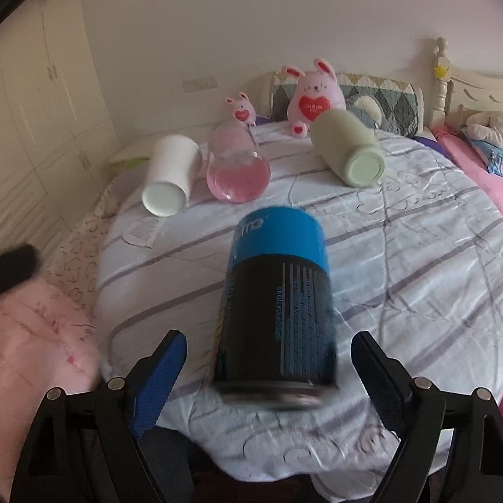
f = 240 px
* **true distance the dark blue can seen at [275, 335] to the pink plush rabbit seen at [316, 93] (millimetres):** 433
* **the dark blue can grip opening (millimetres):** 56
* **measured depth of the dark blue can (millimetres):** 99
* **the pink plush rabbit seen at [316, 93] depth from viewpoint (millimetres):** 346
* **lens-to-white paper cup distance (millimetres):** 251
